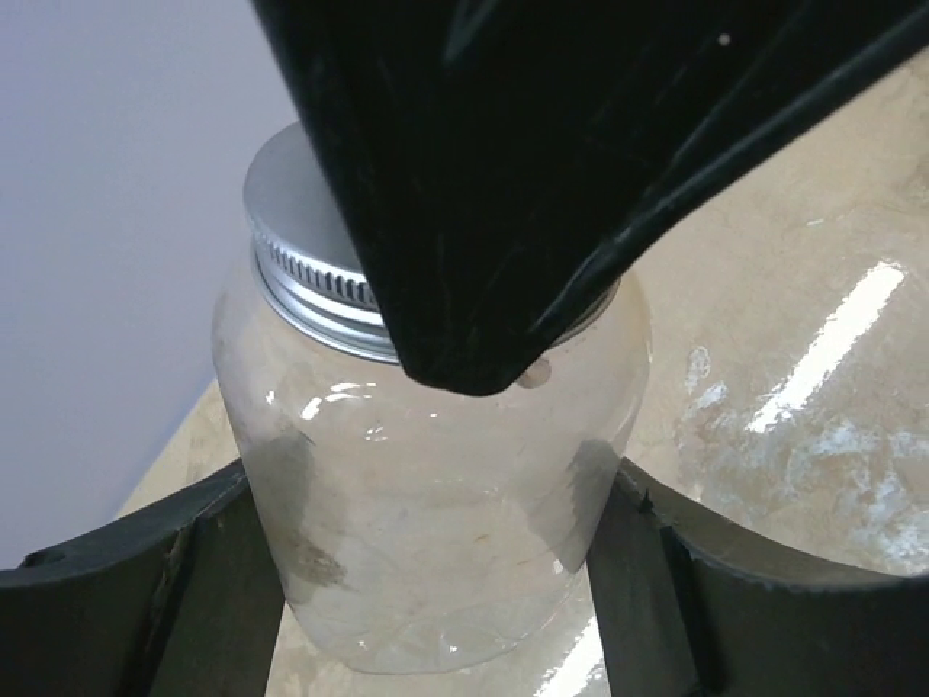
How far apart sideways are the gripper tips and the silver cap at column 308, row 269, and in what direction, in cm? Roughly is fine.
1 centimeter left
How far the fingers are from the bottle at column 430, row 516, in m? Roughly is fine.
0.07 meters
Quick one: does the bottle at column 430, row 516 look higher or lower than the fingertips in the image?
lower
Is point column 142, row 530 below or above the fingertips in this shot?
below
